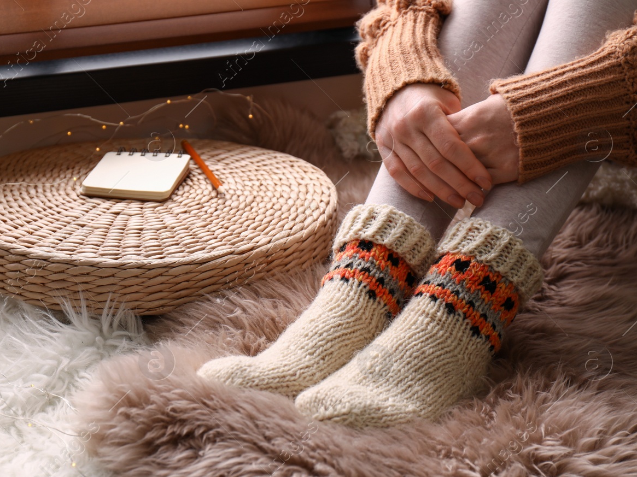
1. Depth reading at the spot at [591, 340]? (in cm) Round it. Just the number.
76
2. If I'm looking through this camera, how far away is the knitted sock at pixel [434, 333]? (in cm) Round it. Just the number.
70
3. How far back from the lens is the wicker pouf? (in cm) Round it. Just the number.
85
